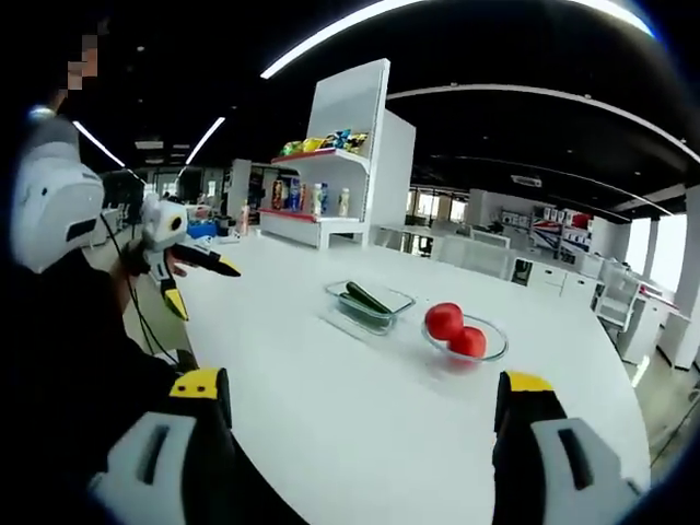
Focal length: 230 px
i need the depth for the spot at pixel 465,375
Use a full sentence.
Answer: Along the camera's viewing axis, the spot at pixel 465,375 is 0.341 m out.
i need the depth for the spot at pixel 408,189
Use a full sentence.
Answer: Looking through the camera, the spot at pixel 408,189 is about 3.704 m away.
Tell me the distance between the camera and the spot at pixel 328,377. Use a full sentence.
Answer: The estimated depth of the spot at pixel 328,377 from the camera is 0.319 m.
Please compute the straight-line distance between the spot at pixel 408,189 and the spot at pixel 404,342. Use a full sentence.
Answer: Going straight from the spot at pixel 408,189 to the spot at pixel 404,342 covers 3.615 m.
From where the camera sits, does the spot at pixel 515,301 lie nearer than the spot at pixel 517,200? Return a boolean.
Answer: True
Which of these is closer to the viewer: the spot at pixel 310,194 or the spot at pixel 404,342? Use a full sentence.
Answer: Weighing the spot at pixel 310,194 against the spot at pixel 404,342 for camera distance, the nearer is the spot at pixel 404,342.
